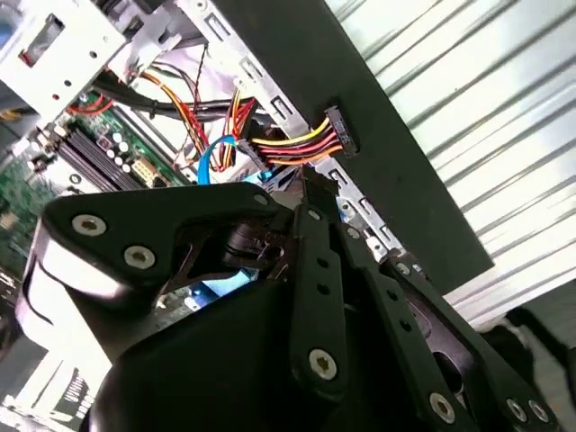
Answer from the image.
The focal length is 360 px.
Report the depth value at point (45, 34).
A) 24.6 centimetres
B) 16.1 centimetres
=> B
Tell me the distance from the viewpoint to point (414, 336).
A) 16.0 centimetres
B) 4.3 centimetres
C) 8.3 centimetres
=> C
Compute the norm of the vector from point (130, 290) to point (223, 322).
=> 1.9 centimetres
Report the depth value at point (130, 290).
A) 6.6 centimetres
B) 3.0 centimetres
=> A
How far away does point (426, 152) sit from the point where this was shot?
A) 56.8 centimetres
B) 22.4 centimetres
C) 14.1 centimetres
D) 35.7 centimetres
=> D
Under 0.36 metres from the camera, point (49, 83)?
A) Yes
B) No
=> A
